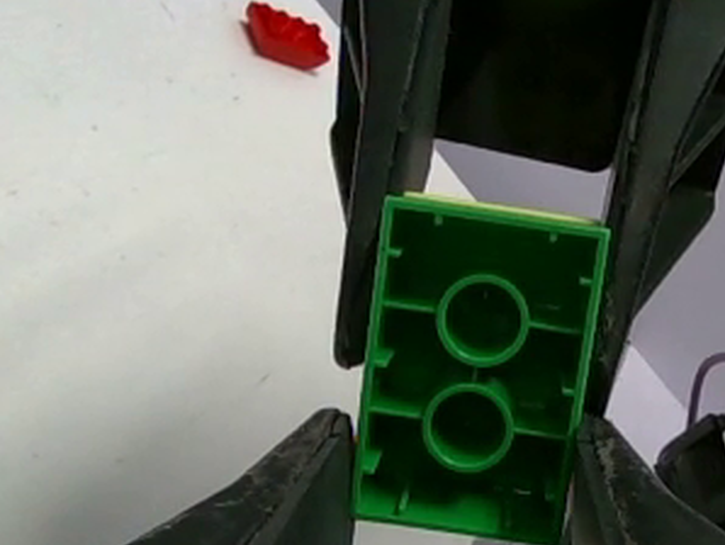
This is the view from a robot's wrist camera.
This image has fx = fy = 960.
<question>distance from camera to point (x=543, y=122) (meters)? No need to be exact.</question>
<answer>0.20 meters</answer>
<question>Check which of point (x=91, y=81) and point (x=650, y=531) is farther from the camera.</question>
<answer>point (x=91, y=81)</answer>
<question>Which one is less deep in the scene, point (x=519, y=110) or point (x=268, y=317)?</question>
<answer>point (x=519, y=110)</answer>
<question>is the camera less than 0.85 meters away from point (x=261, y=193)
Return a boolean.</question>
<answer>true</answer>
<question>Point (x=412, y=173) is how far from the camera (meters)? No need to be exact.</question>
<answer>0.16 meters</answer>
